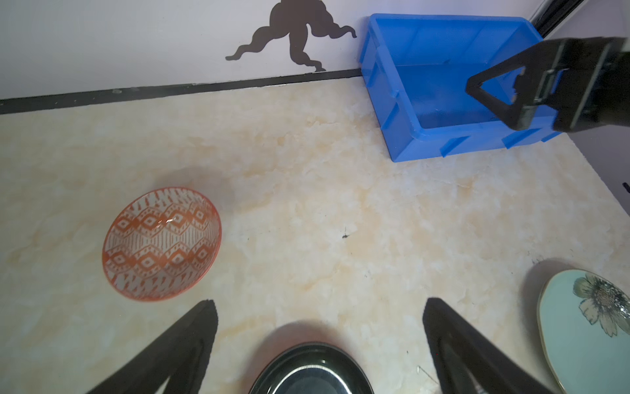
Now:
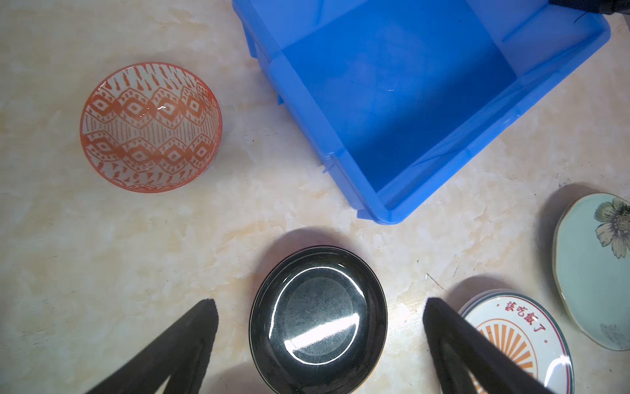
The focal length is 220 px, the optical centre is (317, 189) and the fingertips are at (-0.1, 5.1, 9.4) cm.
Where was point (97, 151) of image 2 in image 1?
[113, 265]
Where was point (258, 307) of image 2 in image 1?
out of view
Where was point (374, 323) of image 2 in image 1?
out of view
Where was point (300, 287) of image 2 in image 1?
[290, 390]
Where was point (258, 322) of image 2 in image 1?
out of view
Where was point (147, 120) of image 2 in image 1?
[159, 229]
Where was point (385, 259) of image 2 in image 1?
[373, 351]
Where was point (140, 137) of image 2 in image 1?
[151, 244]
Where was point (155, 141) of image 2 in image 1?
[163, 247]
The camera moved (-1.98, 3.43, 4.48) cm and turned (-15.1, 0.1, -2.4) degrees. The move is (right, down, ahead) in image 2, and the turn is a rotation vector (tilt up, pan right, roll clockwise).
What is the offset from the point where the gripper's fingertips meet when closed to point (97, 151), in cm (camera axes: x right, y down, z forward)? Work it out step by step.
Match in image 1: (113, 265)
Lens distortion: small, but non-square pixels can throw off triangulation
Depth ≈ 19.6 cm
Right of the camera ≈ -19.7 cm
Down from the camera ≈ -3.1 cm
Offset = (right, down, depth) - fingertips = (-19.7, -3.1, 19.6) - (-0.1, 5.1, 9.4) = (-19.6, -8.2, 10.2) cm
Is that point where the fingertips would close? no
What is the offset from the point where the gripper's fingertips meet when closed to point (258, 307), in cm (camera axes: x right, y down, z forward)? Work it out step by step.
Match in image 1: out of view, so can't triangulate
Depth ≈ 22.6 cm
Right of the camera ≈ -6.0 cm
Down from the camera ≈ 11.3 cm
Offset = (right, down, depth) - fingertips = (-6.0, 11.3, 22.6) - (-0.1, 5.1, 9.4) = (-5.9, 6.2, 13.2) cm
Is that point where the fingertips would close? no
